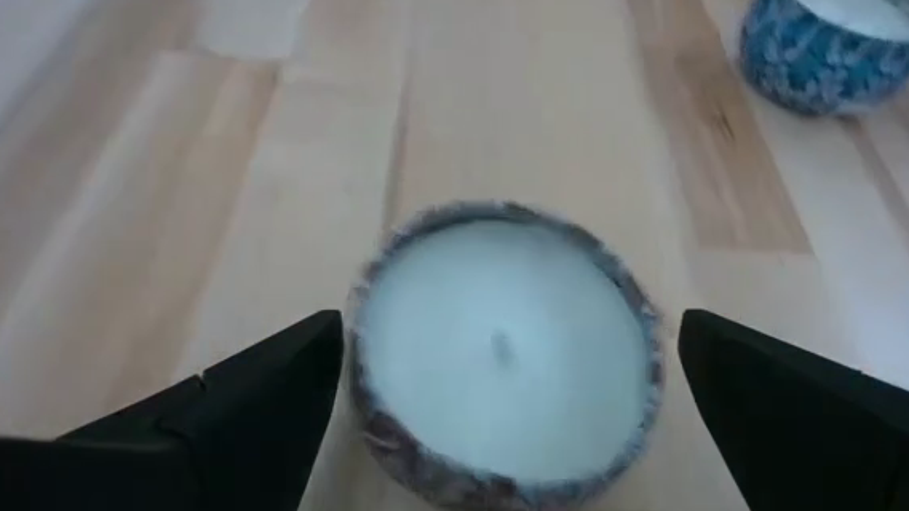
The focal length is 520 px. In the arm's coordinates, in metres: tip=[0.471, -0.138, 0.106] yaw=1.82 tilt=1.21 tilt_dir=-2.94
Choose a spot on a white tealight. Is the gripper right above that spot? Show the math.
White tealight: pixel (502, 352)
Where the gripper would land: (516, 337)
Offset right in the picture ≈ -0.004 m
Offset up in the picture ≈ -0.007 m
Picture right, in the arm's axes = (cos(yaw), sin(yaw)) = (cos(1.82), sin(1.82)) = (-0.247, 0.969)
Picture up, in the arm's axes = (-sin(yaw), cos(yaw)) = (-0.969, -0.247)
Move = offset right · picture right + offset up · picture up = -0.004 · (-0.247, 0.969) + (-0.007) · (-0.969, -0.247) = (0.008, -0.002) m
New position = tip + move = (0.471, -0.138) + (0.008, -0.002) = (0.479, -0.140) m
Length of the move = √(0.008² + (-0.002)²) = 0.008 m
Lined up (within 0.02 m)? 0.008 < 0.02, so yes
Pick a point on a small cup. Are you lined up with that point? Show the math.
Small cup: pixel (821, 67)
Where the gripper would land: (516, 337)
Offset right in the picture ≈ 0.107 m
Offset up in the picture ≈ 0.100 m
Picture right, in the arm's axes = (cos(yaw), sin(yaw)) = (cos(1.82), sin(1.82)) = (-0.247, 0.969)
Picture up, in the arm's axes = (-sin(yaw), cos(yaw)) = (-0.969, -0.247)
Move = offset right · picture right + offset up · picture up = 0.107 · (-0.247, 0.969) + 0.100 · (-0.969, -0.247) = (-0.123, 0.079) m
New position = tip + move = (0.471, -0.138) + (-0.123, 0.079) = (0.348, -0.059) m
Length of the move = √((-0.123)² + 0.079²) = 0.146 m
Lined up (within 0.02 m)? 0.146 ≥ 0.02, so no
